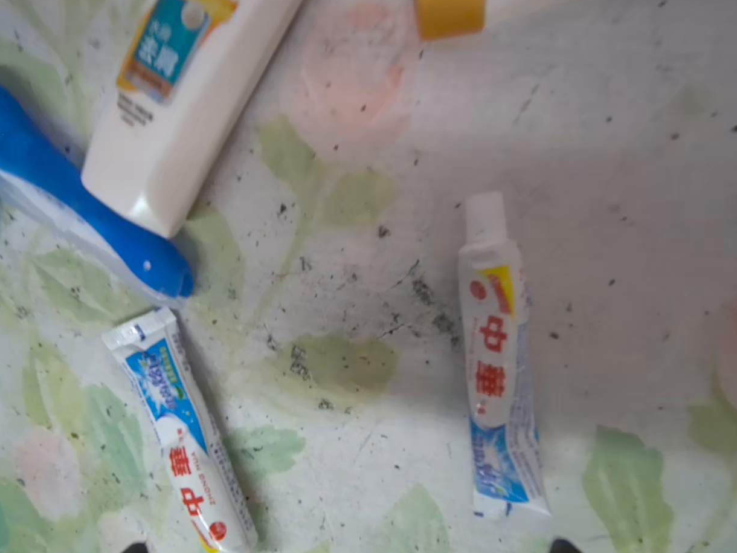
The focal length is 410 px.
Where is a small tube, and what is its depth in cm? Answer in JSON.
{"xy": [145, 344], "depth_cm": 15.5}
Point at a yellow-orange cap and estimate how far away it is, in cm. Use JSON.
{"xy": [455, 9], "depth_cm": 11.2}
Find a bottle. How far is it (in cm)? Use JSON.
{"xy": [217, 19], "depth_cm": 11.4}
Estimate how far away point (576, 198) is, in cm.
13.3
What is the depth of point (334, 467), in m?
0.159
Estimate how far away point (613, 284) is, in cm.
13.6
